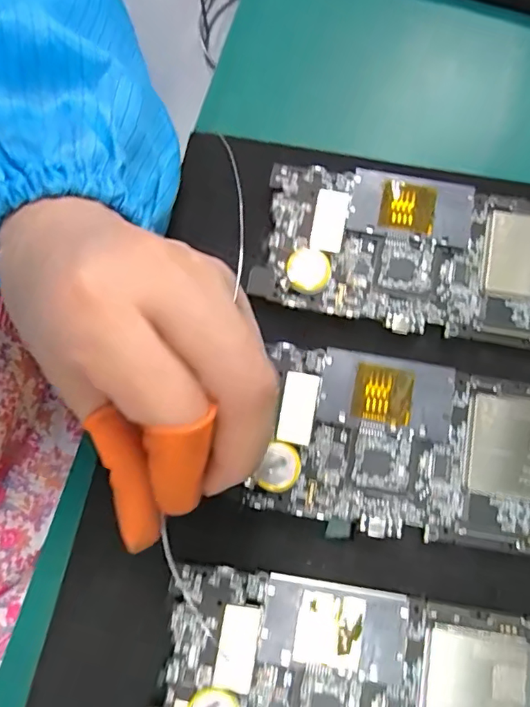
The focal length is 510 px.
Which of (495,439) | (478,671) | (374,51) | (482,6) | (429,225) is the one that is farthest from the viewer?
(374,51)

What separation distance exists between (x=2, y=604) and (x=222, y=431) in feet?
1.123

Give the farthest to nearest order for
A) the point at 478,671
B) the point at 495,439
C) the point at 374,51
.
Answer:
the point at 374,51, the point at 495,439, the point at 478,671

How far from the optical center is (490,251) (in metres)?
0.236

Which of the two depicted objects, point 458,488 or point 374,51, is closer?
point 458,488

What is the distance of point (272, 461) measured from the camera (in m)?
0.209

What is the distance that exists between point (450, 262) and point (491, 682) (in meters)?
0.175

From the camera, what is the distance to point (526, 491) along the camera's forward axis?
202 mm

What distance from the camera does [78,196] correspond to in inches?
7.62

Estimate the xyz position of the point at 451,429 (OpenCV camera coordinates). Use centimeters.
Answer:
(8.0, 3.3, 21.2)

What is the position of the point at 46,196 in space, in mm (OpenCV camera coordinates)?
(-78, -55, 190)

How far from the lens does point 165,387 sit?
0.133 metres

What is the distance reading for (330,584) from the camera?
0.196 meters

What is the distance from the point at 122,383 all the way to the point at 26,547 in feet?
0.938

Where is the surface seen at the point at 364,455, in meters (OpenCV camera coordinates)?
(0.042, 0.044, 0.212)

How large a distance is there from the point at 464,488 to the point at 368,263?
0.355 ft

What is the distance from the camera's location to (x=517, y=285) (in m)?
0.226

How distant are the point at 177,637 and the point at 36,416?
0.225 m

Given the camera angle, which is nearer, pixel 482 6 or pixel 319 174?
pixel 319 174

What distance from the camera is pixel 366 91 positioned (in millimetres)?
399

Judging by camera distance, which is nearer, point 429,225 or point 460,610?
point 460,610

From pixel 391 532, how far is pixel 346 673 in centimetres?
5.7

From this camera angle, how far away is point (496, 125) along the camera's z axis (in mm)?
374
